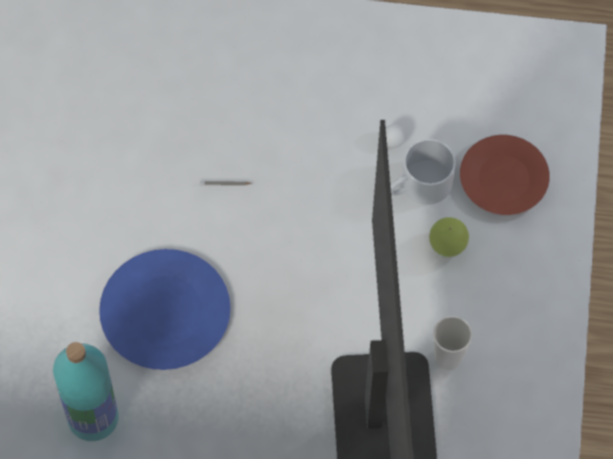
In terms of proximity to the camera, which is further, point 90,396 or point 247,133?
point 247,133

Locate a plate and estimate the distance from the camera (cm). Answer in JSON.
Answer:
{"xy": [505, 174], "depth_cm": 369.5}

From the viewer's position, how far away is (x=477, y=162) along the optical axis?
3700 mm

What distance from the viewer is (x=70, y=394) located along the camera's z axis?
10.756 feet

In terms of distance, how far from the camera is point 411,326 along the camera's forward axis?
11.725ft

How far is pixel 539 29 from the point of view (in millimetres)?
3828

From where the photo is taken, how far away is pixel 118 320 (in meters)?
3.56

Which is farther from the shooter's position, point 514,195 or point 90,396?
point 514,195

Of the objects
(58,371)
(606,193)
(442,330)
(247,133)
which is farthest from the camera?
(606,193)

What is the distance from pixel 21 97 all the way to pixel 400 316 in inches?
41.77

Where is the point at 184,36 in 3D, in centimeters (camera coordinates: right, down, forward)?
(-22.8, -36.0, 381.6)

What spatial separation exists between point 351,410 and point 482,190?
48.6 centimetres

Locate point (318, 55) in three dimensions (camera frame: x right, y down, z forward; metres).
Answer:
(0.022, -0.323, 3.801)

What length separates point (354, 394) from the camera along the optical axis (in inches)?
138.17

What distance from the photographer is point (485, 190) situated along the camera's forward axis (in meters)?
3.68

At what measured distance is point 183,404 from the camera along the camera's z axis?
3.51m

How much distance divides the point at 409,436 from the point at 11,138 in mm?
1140

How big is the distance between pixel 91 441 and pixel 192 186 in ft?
1.67
